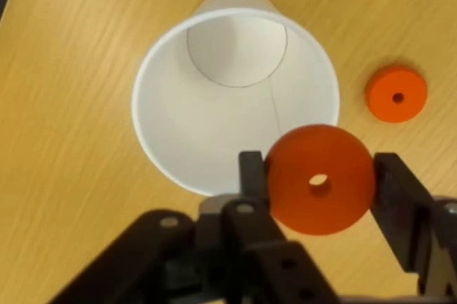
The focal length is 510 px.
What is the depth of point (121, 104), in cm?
33.4
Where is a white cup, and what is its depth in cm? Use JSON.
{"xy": [236, 77], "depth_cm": 31.9}
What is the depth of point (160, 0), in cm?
30.4
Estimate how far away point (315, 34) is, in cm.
30.9
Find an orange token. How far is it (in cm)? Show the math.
Pixel: (319, 162)
Edges: (314, 125), (327, 234)
Size in pixels = sqrt((327 - 314)**2 + (234 - 125)**2) = 110 px
Physical size ~ 3.5 cm
Depth = focal length * physical size / size in pixels = 510 * 3.5 / 110 = 16.2 cm
